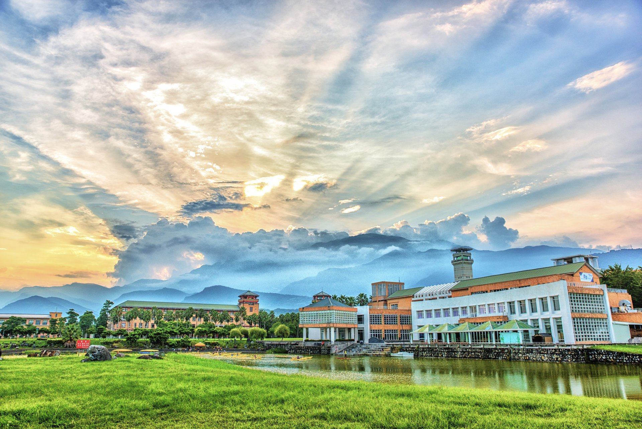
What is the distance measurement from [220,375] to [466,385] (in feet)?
45.9

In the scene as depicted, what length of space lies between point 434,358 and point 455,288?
26.8 m

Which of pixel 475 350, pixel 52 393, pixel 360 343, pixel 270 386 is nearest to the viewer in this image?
pixel 52 393

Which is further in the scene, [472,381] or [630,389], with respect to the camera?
[472,381]

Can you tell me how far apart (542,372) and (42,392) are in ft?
113

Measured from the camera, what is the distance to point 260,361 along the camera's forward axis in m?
49.2

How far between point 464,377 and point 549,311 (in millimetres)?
33556

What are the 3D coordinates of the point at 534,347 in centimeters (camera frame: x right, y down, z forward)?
(2529, 1579, 4862)

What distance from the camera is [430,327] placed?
7669 cm

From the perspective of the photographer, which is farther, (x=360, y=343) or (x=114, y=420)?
(x=360, y=343)

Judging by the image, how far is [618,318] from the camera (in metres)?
55.8

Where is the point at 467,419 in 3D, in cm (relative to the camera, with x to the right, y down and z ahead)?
(411, 573, 1146)

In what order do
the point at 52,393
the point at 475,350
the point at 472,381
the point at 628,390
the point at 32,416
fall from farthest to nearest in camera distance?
the point at 475,350, the point at 472,381, the point at 628,390, the point at 52,393, the point at 32,416

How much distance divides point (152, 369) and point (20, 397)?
9445mm

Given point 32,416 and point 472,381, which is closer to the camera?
point 32,416

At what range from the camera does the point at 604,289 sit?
5594 cm

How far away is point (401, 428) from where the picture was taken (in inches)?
416

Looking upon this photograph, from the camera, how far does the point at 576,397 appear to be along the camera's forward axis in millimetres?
15609

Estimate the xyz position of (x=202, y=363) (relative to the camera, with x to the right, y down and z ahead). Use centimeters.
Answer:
(-918, 1157, 3173)

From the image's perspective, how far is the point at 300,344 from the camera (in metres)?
78.6

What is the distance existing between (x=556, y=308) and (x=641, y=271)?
2937 cm

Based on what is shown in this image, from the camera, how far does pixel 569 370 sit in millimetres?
34500

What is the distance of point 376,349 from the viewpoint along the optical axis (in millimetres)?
69062
